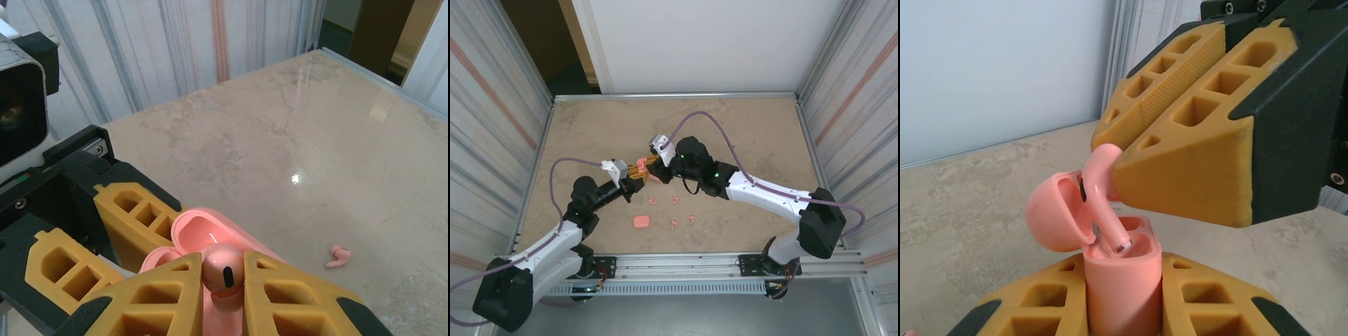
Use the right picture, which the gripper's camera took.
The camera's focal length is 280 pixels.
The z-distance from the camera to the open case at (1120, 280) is 6.6 cm.
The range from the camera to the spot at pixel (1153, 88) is 9.6 cm.
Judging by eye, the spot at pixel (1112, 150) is 8.4 cm from the camera.
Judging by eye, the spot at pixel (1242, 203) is 7.3 cm from the camera.
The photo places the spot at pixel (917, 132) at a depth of 56.8 cm.
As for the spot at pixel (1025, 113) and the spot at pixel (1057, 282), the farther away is the spot at pixel (1025, 113).
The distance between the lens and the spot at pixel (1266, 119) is 6.4 cm.
